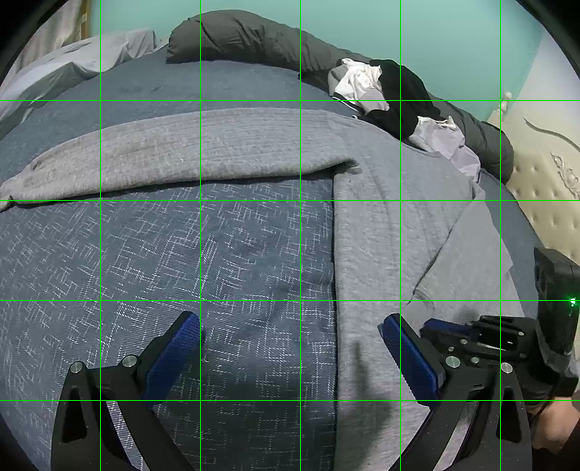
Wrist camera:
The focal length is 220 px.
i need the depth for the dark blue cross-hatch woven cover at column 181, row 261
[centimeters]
Depth: 15.1 cm.
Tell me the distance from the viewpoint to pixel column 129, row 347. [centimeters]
I'd estimate 10.2 cm.
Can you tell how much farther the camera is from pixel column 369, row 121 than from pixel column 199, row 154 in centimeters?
It's 22.1 cm farther away.
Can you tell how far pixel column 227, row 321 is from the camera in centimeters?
That's 13.8 cm.
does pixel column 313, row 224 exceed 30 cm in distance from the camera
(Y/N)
N
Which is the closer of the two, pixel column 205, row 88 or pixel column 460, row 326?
Pixel column 460, row 326, by the look of it.
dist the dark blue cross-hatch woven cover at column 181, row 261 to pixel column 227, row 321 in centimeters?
Approximately 5.5 cm.
